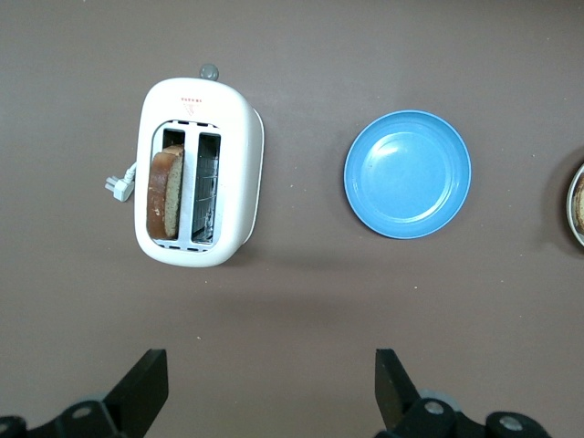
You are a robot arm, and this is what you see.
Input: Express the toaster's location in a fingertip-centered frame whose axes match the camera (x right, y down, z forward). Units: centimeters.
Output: -9.3, -18.3, 22.9
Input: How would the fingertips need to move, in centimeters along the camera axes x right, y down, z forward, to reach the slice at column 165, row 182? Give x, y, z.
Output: -12.3, -10.3, 20.0
